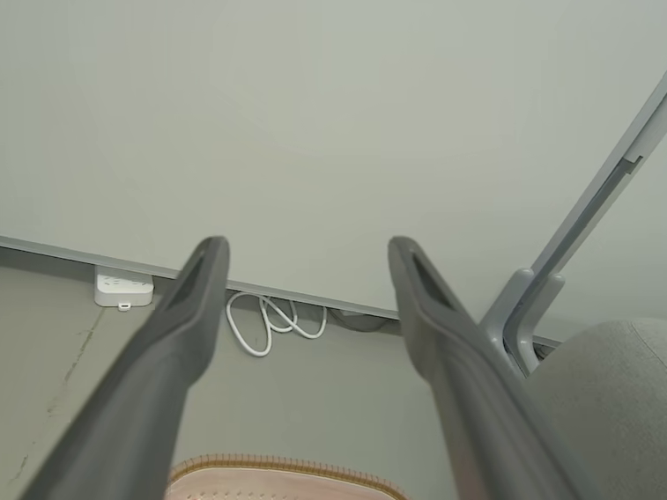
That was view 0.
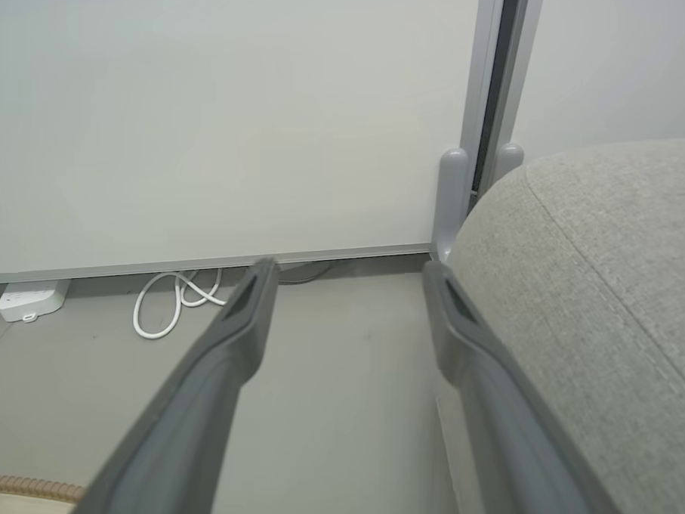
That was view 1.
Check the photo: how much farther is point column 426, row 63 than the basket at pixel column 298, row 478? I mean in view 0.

12.6 cm

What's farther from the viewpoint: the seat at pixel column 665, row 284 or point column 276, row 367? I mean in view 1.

point column 276, row 367

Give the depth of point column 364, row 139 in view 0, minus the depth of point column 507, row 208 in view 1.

40.1 cm

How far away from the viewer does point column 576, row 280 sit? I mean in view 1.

17.2 cm

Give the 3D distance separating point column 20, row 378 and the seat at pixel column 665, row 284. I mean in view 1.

73.7 cm

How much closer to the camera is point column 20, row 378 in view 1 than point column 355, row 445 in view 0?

15.0 cm

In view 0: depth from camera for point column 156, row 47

53.6 cm

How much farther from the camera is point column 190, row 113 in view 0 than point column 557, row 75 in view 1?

12.8 cm

